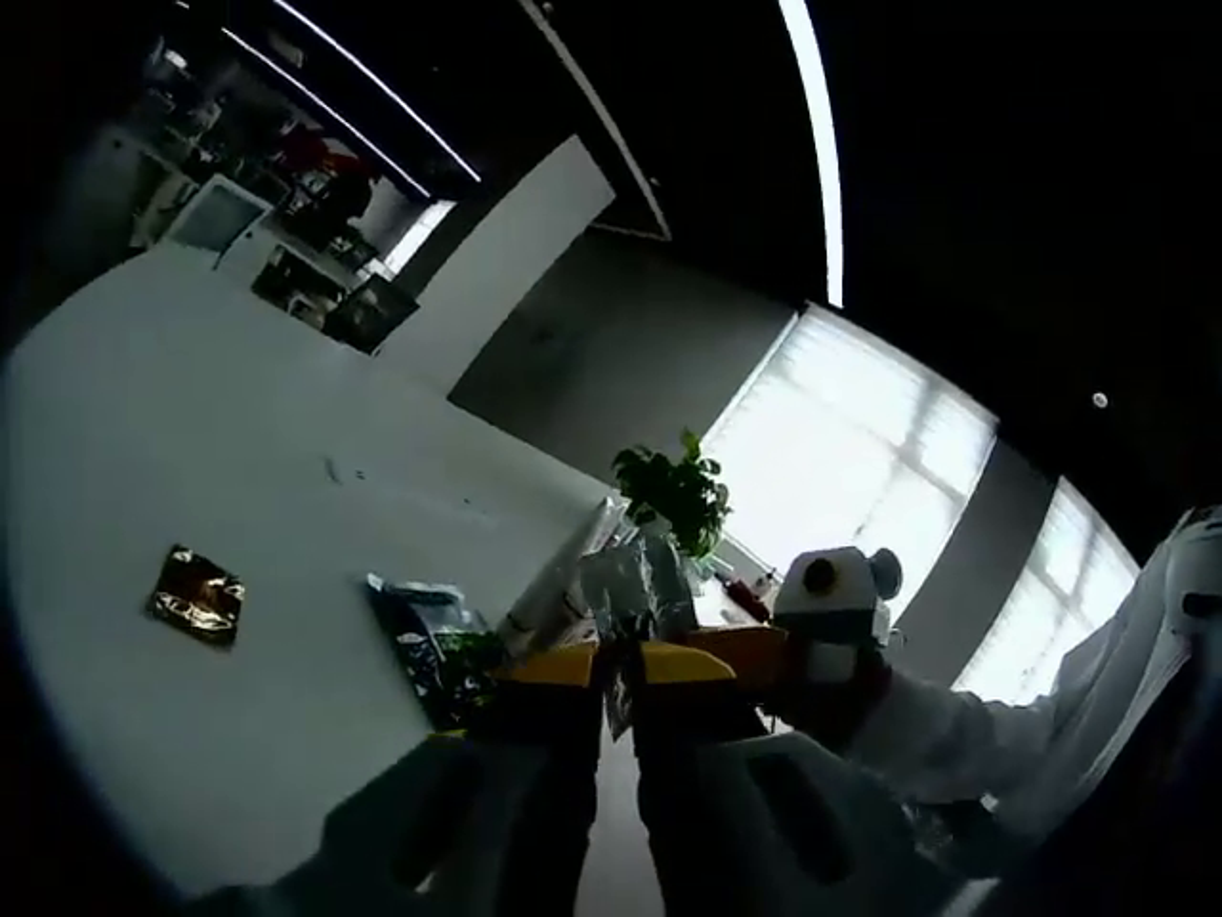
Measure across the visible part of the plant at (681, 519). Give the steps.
Physical size: about 32.1 cm
Edges: (660, 451), (693, 557)
Size in the image = sqrt((693 - 660)^2 + (557 - 451)^2) = 111 px
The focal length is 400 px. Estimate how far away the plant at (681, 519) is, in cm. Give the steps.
Distance from the camera = focal length * physical size / size in the image = 400 * 32.1 / 111 = 115.7 cm
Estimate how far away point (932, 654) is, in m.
1.664
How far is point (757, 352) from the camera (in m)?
2.746
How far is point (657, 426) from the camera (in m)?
2.864
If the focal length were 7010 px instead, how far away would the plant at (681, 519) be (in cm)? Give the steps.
Distance from the camera = focal length * physical size / size in the image = 7010 * 32.1 / 111 = 2027.2 cm
